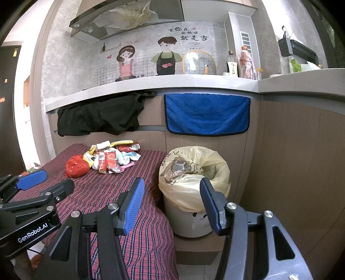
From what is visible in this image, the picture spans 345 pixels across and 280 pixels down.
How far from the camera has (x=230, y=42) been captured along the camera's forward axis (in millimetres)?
737

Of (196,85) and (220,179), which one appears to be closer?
(220,179)

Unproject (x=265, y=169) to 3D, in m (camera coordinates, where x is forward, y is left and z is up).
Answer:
(0.415, -0.365, -0.091)

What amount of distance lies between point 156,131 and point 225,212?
0.534 m

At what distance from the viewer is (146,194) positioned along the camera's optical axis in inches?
15.26

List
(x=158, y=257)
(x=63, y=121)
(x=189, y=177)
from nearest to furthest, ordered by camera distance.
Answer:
(x=158, y=257) < (x=189, y=177) < (x=63, y=121)

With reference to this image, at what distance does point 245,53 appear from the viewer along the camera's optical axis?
0.569 m

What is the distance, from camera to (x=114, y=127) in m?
0.547

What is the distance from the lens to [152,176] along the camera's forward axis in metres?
0.448

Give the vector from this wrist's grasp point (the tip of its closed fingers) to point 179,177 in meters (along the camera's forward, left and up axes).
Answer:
(0.252, -0.023, -0.056)

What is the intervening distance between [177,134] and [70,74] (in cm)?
115.7

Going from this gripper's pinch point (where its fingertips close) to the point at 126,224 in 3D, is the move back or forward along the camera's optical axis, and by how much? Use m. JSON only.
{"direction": "back", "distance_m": 0.063}

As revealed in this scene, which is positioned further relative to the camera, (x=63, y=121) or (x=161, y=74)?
(x=161, y=74)

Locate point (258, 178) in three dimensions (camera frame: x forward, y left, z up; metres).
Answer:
(0.470, -0.373, -0.140)

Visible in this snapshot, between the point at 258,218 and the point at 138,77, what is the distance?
1227mm

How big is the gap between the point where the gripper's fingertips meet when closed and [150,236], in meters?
0.229

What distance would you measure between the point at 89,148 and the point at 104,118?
257 mm

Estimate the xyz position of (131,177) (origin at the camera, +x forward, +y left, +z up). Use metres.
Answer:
(0.402, 0.130, -0.102)

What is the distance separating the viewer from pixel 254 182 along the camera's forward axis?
0.503 meters

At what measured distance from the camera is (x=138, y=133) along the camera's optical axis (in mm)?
599

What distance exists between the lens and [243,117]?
0.490 metres

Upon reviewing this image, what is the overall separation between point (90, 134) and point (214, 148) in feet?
2.150

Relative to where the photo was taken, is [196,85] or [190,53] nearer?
[196,85]

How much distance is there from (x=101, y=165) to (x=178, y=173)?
0.871 feet

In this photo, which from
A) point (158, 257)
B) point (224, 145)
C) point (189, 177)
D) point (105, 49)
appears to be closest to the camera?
point (158, 257)

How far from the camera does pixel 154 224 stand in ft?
0.985

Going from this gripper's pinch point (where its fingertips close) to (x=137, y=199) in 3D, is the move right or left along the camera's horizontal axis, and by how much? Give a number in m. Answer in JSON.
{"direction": "left", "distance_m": 0.028}
